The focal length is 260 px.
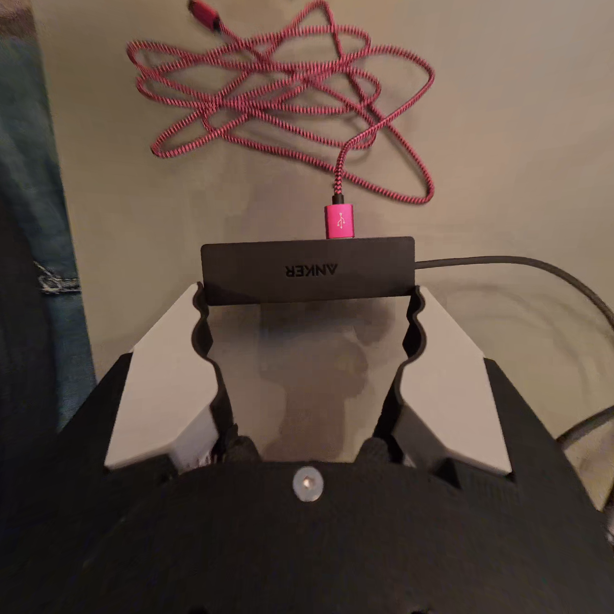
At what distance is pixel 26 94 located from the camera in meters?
0.203

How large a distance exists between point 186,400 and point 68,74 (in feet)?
0.888

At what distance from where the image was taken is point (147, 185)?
179mm

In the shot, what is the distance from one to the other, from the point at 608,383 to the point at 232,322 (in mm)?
238

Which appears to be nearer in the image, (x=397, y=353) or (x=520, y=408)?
(x=520, y=408)

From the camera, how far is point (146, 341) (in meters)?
0.089

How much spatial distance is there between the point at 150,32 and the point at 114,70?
39mm

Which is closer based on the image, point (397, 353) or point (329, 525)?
point (329, 525)

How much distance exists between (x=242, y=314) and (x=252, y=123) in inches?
5.35

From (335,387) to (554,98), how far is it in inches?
9.85

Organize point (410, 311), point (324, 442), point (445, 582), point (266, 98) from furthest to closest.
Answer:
point (266, 98)
point (324, 442)
point (410, 311)
point (445, 582)

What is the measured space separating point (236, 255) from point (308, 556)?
115 millimetres

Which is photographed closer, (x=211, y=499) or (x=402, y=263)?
(x=211, y=499)

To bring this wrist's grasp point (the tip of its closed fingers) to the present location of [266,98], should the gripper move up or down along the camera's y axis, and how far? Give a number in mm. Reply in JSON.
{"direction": "up", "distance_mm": 134}

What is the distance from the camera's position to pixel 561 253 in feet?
0.553

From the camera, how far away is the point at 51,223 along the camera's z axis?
0.199 m

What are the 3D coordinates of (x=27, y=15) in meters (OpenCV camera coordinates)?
(-1.081, -1.124, 0.995)

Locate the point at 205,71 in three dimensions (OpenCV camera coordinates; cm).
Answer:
(-7.4, -17.1, 18.8)

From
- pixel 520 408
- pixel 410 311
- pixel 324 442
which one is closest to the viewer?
pixel 520 408

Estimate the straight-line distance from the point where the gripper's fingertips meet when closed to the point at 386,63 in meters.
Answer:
0.174

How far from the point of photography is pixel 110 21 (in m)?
0.193

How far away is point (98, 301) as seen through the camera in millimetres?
171

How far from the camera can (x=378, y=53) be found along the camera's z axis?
7.35 inches

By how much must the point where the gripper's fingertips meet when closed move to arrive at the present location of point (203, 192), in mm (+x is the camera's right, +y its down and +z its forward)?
(-72, -65, 26)

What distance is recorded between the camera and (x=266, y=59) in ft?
0.607

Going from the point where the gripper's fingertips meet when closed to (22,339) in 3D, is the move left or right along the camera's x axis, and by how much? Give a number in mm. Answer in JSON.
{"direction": "left", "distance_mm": 194}

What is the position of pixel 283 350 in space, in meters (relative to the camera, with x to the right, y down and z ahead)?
(-0.015, 0.028, 0.166)
